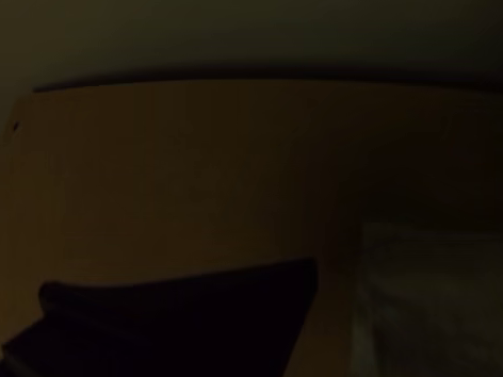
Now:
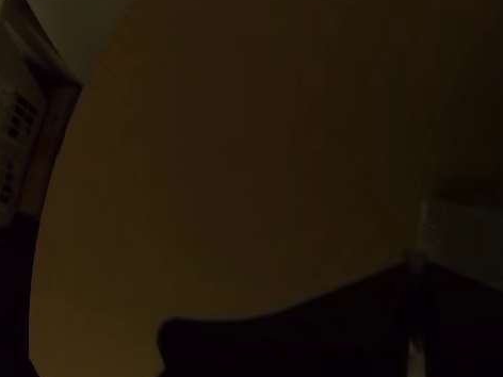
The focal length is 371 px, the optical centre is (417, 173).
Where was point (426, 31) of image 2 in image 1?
[325, 277]
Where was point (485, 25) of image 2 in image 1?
[454, 235]
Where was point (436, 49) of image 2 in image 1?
[344, 325]
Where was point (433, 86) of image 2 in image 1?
out of view
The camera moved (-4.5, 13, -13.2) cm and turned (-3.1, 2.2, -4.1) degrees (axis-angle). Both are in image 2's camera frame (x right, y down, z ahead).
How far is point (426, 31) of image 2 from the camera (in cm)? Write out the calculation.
Same point in image 1: (325, 277)
Lens distortion: too large to triangulate
Estimated depth ~ 25.3 cm
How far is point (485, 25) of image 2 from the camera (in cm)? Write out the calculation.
Same point in image 1: (454, 235)
Lens distortion: too large to triangulate
Estimated depth ~ 26.4 cm
